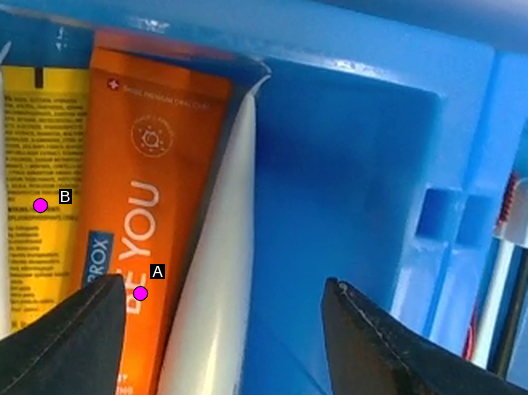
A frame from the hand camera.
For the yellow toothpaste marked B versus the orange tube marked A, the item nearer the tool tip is the orange tube.
